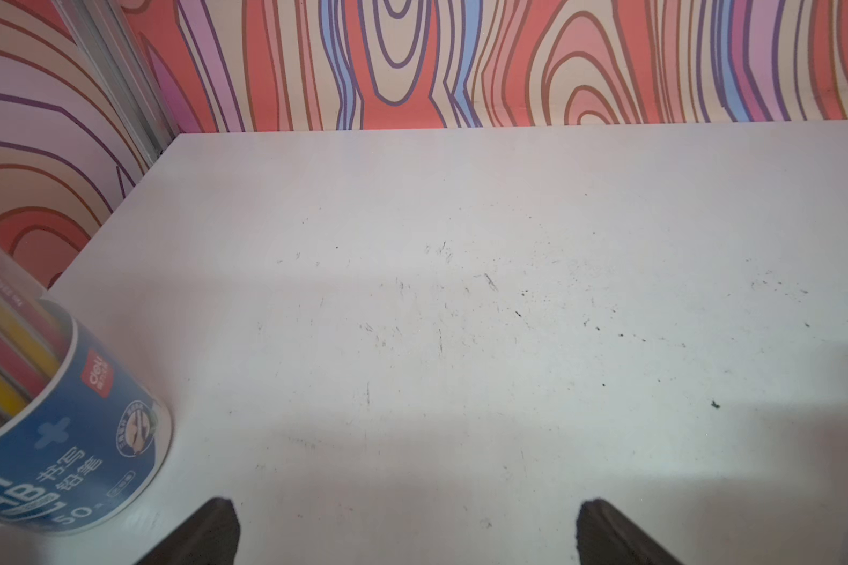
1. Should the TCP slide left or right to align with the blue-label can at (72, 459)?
left
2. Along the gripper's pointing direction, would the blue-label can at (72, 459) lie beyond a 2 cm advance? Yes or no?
Yes
